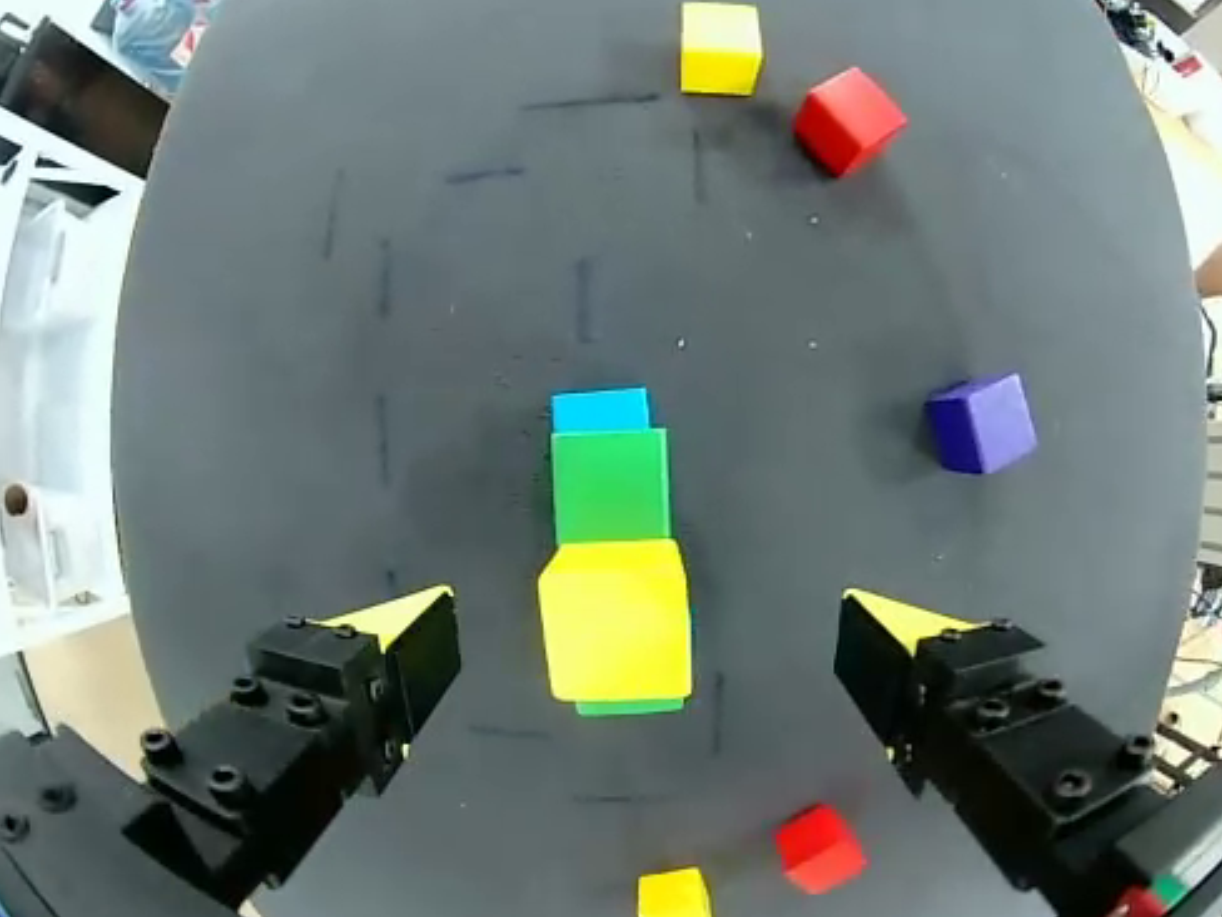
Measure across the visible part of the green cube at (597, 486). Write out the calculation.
True span ≈ 2.9 cm
Edges: (553, 488), (666, 484)
Apparent span = √((666 − 553)² + (488 − 484)²) = 113 px
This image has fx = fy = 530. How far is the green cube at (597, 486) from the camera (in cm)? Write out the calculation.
Depth = focal length × true span ÷ apparent span = 530 × 2.9 ÷ 113 = 13.6 cm
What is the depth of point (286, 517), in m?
0.19
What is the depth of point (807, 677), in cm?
18.7
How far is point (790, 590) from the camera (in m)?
0.19
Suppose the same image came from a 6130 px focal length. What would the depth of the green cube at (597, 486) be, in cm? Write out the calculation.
Depth = focal length × true span ÷ apparent span = 6130 × 2.9 ÷ 113 = 157.3 cm
